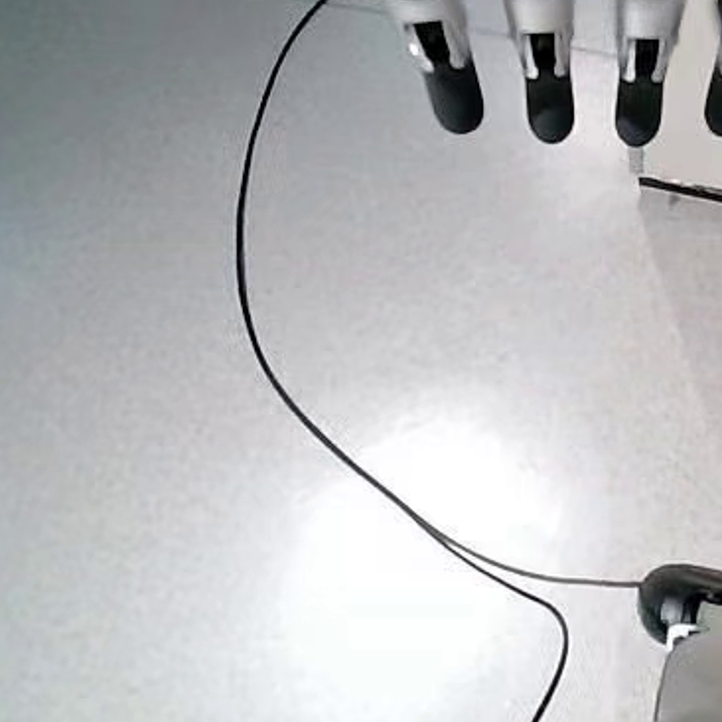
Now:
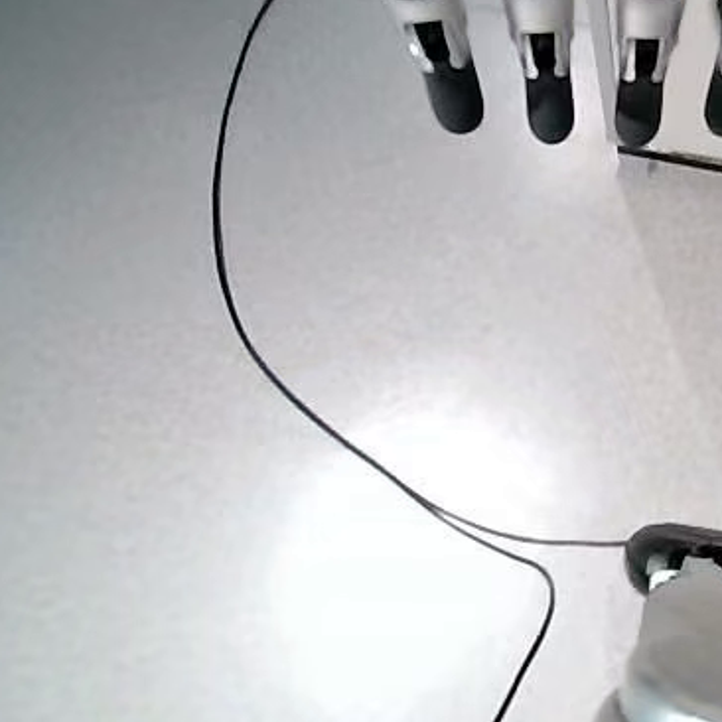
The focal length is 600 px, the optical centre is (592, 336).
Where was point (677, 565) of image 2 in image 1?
[693, 611]
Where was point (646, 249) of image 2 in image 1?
[666, 281]
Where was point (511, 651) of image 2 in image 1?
[523, 692]
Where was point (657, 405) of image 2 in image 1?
[674, 441]
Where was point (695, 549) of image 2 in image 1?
[711, 594]
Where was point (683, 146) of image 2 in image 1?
[706, 180]
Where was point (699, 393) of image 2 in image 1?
[717, 430]
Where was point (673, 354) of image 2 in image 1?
[692, 389]
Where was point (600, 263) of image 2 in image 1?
[619, 294]
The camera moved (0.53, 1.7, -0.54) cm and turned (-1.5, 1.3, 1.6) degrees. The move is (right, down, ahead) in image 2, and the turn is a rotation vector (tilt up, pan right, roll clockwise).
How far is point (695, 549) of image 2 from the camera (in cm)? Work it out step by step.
Same point in image 1: (711, 594)
Lens distortion: small
Without the rotation = (711, 594) rotated by (1.5, -1.3, -1.6) degrees = (703, 571)
Disparity in y = 571 - 549 = 22 px
Pixels from centre = 571 - 336 = 235 px
Depth = (focal length * move down - pixels from centre * move ahead) / disparity = (600 * 1.7 - 235 * (-0.54)) / 22 = (1020 - (-126.9)) / 22 = 1146.9 / 22 = 52.1 cm
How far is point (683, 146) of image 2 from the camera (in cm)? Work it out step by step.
Same point in image 1: (706, 180)
Lens distortion: small
Without the rotation = (706, 180) rotated by (1.5, -1.3, -1.6) degrees = (688, 161)
Disparity in y = 161 - 146 = 15 px
Pixels from centre = 161 - 336 = -175 px
Depth = (focal length * move down - pixels from centre * move ahead) / disparity = (600 * 1.7 - (-175) * (-0.54)) / 15 = (1020 - 94.5) / 15 = 925.5 / 15 = 61.7 cm
